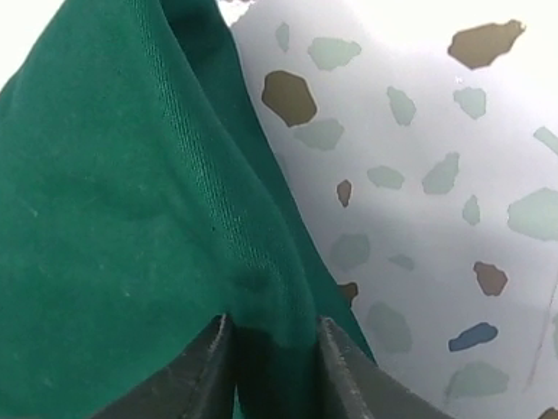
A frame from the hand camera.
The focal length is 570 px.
**Question:** Any idea how far the surface at (149, 233) is from the surface at (457, 15)? No need to be exact.
**Answer:** 10 cm.

**Question:** Roughly how much farther back than the surface at (174, 139) is the pack at (65, 266)? No need to be exact.
**Answer:** 4 cm.

**Question:** How far does the camera sit from the surface at (10, 31)? No need to be exact.
**Answer:** 25 cm.

**Question:** i need the depth for the surface at (331, 124)
No need to be exact.
**Answer:** 18 cm.

**Question:** How far back from the lens is the surface at (149, 233)? No need to be exact.
**Answer:** 17 cm.

